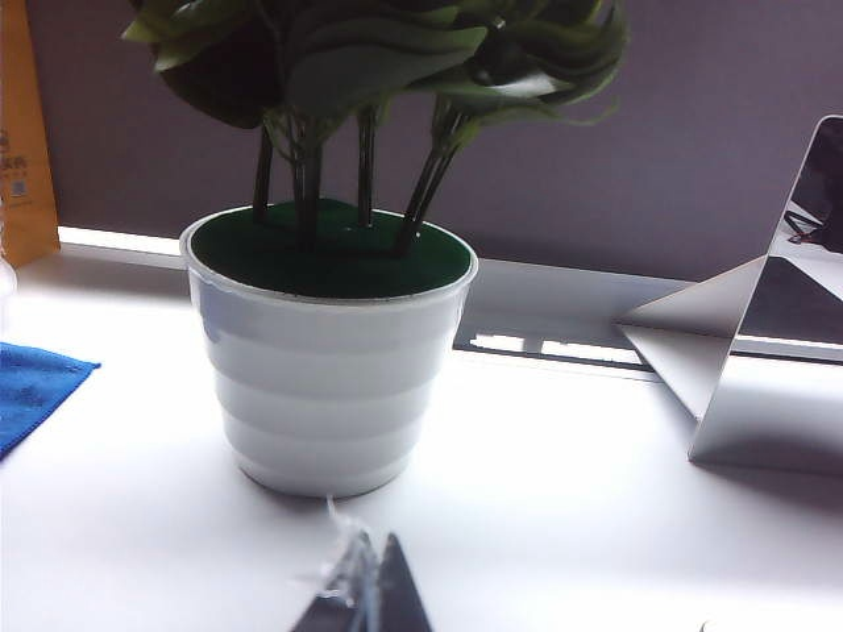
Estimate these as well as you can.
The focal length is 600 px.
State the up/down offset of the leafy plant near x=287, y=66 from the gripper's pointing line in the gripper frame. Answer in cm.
up: 5.1
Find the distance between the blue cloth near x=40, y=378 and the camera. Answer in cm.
40.6
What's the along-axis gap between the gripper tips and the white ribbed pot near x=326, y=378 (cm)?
17.4
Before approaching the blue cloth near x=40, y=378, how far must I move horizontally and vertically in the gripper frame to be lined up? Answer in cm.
left: 25.9 and down: 15.3
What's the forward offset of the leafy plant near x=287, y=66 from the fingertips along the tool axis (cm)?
19.1
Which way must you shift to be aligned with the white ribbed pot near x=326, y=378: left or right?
left
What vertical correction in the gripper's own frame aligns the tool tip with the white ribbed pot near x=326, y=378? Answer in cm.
down: 8.7
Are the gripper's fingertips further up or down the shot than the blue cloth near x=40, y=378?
down
